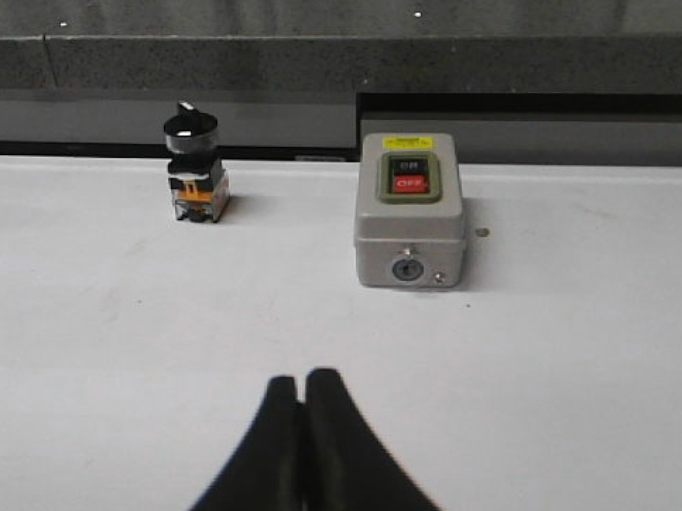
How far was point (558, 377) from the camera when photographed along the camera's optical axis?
1.103ft

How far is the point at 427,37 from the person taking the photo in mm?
453

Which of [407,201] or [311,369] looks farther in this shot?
[407,201]

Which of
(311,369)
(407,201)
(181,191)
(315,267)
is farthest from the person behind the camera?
(181,191)

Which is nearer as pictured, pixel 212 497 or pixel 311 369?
pixel 212 497

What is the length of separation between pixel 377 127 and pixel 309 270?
152 millimetres

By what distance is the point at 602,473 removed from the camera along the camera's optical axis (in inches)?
11.54

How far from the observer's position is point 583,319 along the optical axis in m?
0.370

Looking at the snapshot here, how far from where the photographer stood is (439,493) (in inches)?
11.25

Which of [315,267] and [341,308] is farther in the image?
[315,267]

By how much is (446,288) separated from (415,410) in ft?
0.299

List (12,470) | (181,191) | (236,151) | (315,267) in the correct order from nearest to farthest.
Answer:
(12,470), (315,267), (181,191), (236,151)

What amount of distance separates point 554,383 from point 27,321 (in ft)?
0.903

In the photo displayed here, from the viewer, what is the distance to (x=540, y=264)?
0.409 metres

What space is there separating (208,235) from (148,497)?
19.4cm

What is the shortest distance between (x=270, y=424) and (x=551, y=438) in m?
0.243

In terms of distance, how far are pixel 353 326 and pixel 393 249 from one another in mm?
47

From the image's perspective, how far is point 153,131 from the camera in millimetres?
528

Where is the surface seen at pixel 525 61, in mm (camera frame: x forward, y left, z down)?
(454, -118, -125)

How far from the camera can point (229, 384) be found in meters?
0.337

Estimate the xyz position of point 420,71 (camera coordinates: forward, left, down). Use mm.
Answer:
(465, -52, -123)

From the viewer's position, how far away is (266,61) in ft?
1.547

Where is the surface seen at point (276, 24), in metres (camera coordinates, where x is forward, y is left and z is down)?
(0.486, 0.046, -0.163)
